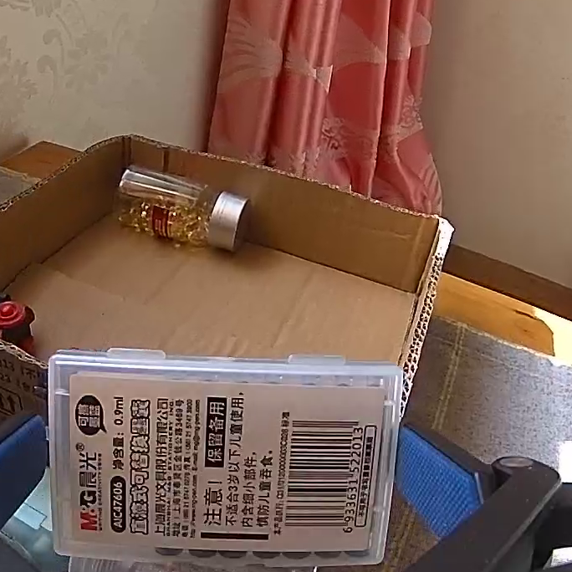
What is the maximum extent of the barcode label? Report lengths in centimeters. 6.7 cm
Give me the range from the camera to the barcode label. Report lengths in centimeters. 12.4 cm
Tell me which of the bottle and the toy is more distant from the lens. the bottle
